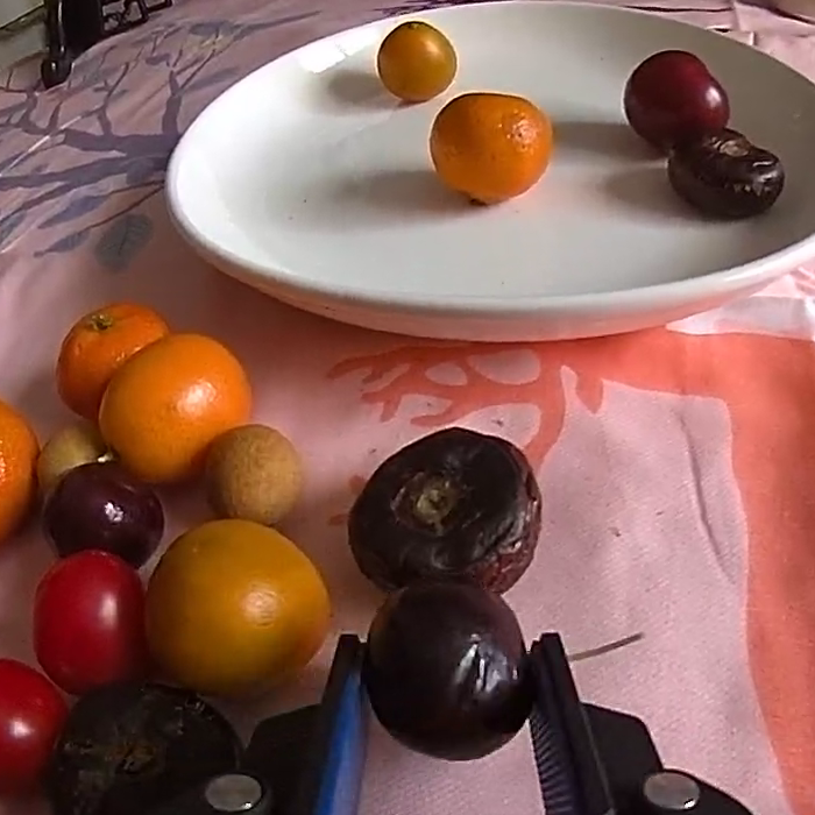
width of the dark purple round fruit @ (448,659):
1.0 in
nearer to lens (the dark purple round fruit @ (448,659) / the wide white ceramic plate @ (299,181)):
the dark purple round fruit
